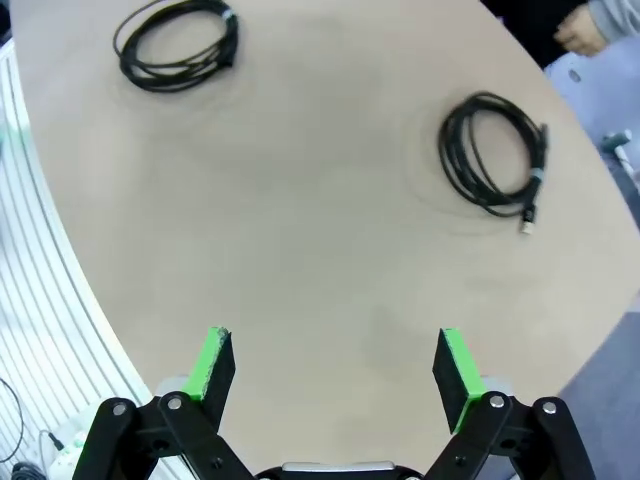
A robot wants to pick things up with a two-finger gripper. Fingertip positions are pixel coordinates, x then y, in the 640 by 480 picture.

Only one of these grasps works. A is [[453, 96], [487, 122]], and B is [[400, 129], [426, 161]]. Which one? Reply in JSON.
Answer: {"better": "A", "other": "misses"}

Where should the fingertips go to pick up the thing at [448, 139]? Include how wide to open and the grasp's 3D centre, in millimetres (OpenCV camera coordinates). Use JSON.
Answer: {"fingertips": [[452, 99], [476, 128]], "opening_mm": 42, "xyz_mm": [157, -146, 356]}

